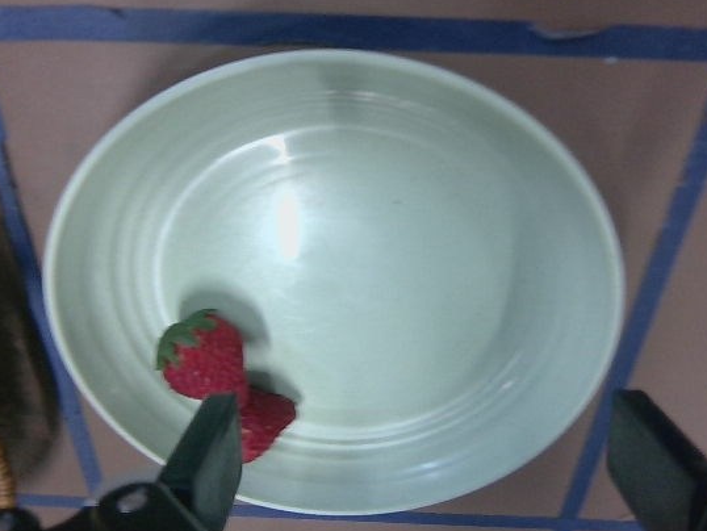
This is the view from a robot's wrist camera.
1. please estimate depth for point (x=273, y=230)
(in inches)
8.5
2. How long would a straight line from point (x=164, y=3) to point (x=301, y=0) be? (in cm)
4.1
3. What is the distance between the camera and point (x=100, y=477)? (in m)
0.308
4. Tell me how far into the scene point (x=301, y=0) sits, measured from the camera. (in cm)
17.9
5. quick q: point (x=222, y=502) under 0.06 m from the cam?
No.
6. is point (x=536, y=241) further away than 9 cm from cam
Yes.
